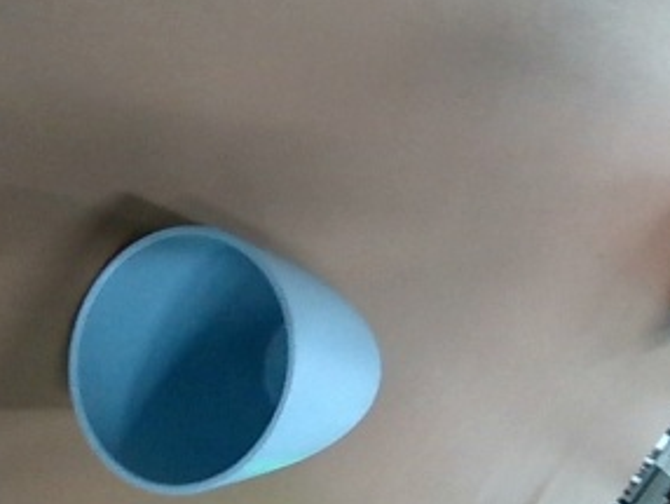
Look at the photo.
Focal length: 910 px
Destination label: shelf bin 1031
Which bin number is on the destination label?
Bin 1031
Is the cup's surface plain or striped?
Plain
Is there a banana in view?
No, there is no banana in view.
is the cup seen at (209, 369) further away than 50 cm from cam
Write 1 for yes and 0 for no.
0
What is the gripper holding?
Nothing visible
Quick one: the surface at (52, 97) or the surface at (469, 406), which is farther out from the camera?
Probably the surface at (469, 406).
